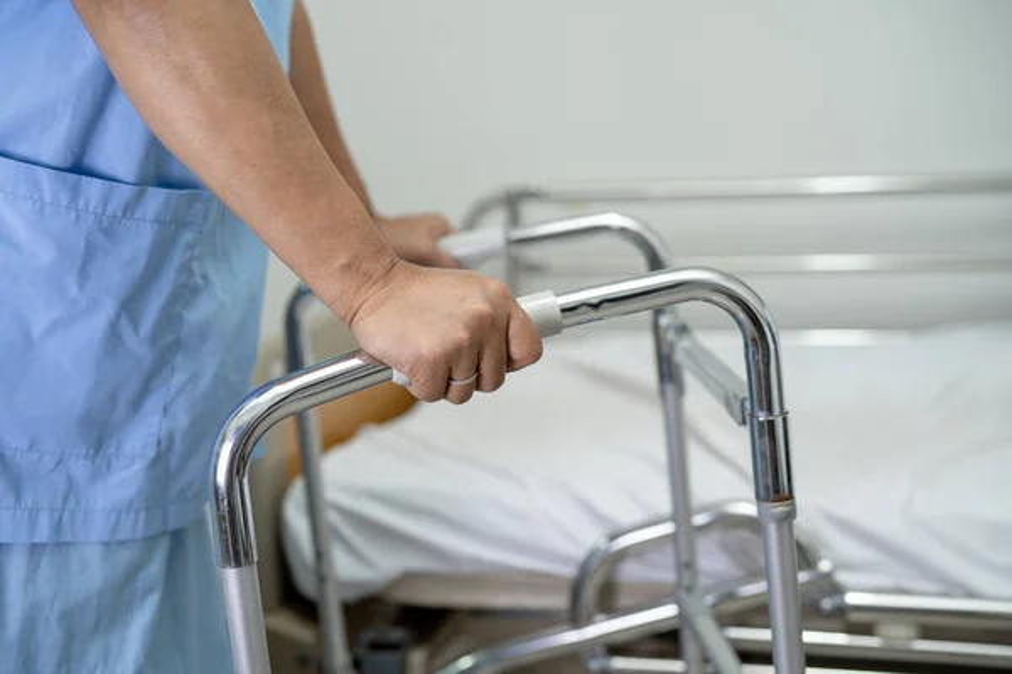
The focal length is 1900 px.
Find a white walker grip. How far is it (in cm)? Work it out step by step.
Pixel: (532, 309)
Endpoints: (393, 381), (557, 305)
Size in the image = sqrt((557 - 393)^2 + (381 - 305)^2) = 181 px
Physical size: about 11.5 cm
Distance from the camera = focal length * physical size / size in the image = 1900 * 11.5 / 181 = 120.7 cm
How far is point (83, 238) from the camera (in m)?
1.29
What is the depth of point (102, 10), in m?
1.14
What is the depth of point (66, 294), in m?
1.30
